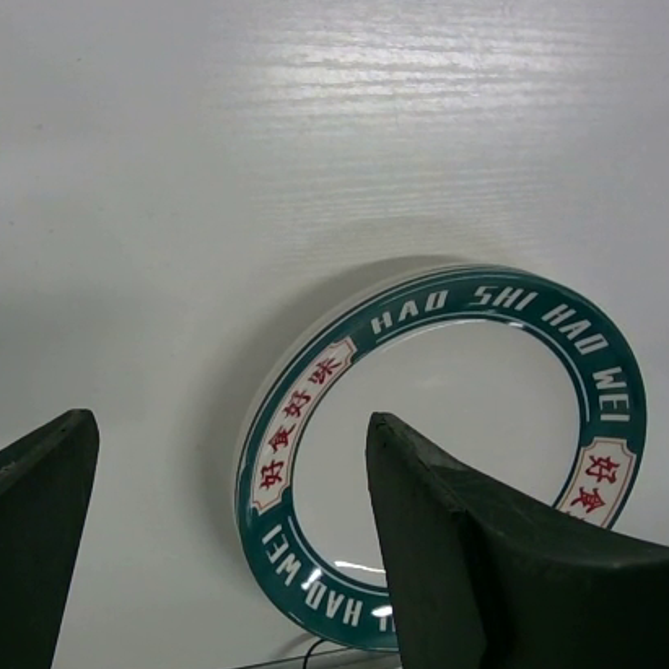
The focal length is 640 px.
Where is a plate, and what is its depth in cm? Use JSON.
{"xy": [497, 360], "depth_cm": 29.0}
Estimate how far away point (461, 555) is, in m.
0.084
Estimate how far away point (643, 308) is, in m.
0.308
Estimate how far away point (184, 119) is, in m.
0.236
